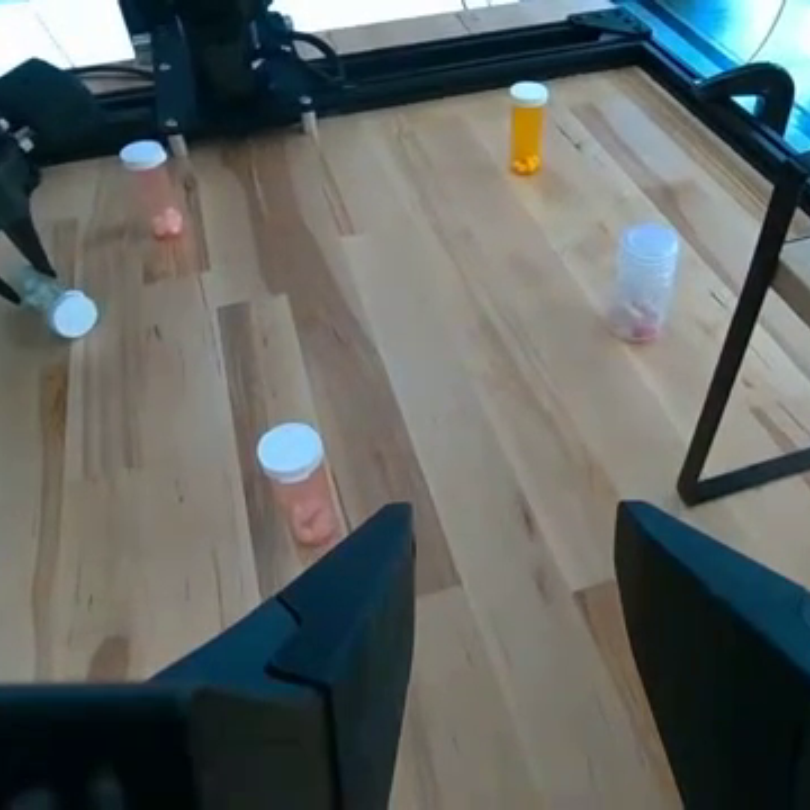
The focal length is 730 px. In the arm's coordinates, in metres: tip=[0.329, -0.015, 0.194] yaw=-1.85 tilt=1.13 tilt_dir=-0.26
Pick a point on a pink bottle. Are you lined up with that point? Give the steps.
Pink bottle: at (291, 478)
Going straight down, the gripper lands: below the image
Gap right in the image ≈ -0.084 m
Gap up in the image ≈ 0.122 m
Image right, in the arm's axes = (cos(yaw), sin(yaw)) = (cos(-1.85), sin(-1.85)) = (-0.276, -0.961)
Image up, in the arm's axes = (-sin(yaw), cos(yaw)) = (0.961, -0.276)
Move = gap right × image right + gap up × image up = -0.084 × (-0.276, -0.961) + 0.122 × (0.961, -0.276) = (0.140, 0.047) m
New position = tip + move = (0.329, -0.015) + (0.140, 0.047) = (0.469, 0.032) m
Length of the move = √(0.140² + 0.047²) = 0.148 m
Lined up (within 0.02 m)? 0.148 ≥ 0.02, so no
